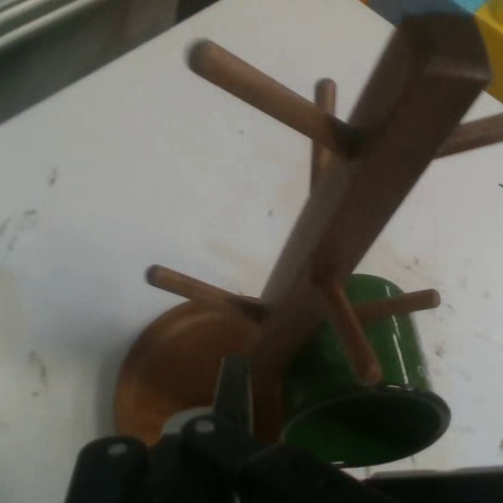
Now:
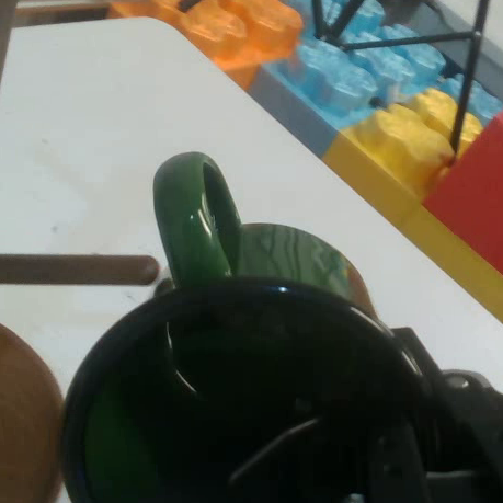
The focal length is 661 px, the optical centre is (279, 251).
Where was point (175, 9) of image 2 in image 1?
out of view
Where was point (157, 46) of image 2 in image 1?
out of view
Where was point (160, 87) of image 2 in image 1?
[314, 41]
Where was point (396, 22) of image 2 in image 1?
out of view
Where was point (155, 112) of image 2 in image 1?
[315, 71]
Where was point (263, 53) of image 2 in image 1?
out of view
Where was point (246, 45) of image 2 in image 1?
out of view
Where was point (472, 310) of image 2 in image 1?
out of view
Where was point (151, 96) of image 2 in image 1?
[309, 54]
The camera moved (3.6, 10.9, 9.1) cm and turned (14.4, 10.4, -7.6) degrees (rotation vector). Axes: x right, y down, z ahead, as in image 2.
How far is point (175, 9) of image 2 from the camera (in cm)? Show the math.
Same point in image 1: out of view, so can't triangulate
Depth by eye ≈ 84.2 cm
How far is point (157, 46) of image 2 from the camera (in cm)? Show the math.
Same point in image 1: out of view, so can't triangulate
Depth by eye ≈ 65.2 cm
